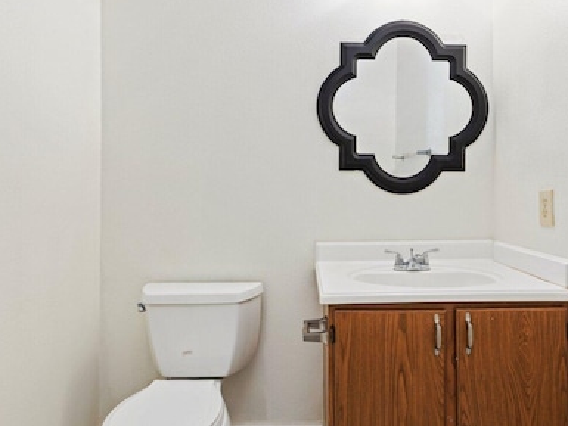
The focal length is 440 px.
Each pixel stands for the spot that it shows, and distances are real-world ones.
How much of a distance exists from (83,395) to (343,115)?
1.60m

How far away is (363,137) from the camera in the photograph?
1903 millimetres

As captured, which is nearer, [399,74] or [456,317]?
[456,317]

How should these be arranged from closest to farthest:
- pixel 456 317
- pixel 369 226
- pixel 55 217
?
1. pixel 456 317
2. pixel 55 217
3. pixel 369 226

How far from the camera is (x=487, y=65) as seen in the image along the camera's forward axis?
74.3 inches

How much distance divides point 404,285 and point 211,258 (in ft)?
2.74

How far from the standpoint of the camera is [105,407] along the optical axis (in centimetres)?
202

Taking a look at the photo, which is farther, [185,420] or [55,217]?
[55,217]

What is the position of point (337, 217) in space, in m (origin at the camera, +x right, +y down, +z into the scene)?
(0.24, 0.02, 1.92)

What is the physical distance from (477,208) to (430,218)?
217mm

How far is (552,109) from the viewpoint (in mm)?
1391

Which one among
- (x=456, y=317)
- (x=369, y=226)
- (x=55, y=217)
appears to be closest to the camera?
(x=456, y=317)

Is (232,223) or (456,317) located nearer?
(456,317)

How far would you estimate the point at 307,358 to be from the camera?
6.43 feet

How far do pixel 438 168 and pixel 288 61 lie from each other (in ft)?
2.68

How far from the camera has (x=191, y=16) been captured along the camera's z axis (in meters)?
1.92

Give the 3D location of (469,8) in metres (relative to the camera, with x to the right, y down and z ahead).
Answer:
(0.83, -0.91, 1.87)

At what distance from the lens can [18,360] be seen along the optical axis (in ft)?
4.65

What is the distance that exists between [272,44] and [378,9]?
0.49 m

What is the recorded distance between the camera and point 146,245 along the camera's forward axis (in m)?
1.98

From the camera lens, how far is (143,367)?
2.01m

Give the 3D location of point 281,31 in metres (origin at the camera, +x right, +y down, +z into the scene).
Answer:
(-0.01, -0.80, 1.90)

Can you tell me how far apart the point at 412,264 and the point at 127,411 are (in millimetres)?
1148
